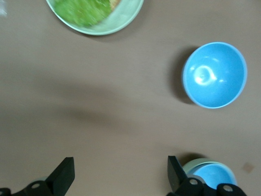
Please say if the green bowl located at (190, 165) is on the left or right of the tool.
right
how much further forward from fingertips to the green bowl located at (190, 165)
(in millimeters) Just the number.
197
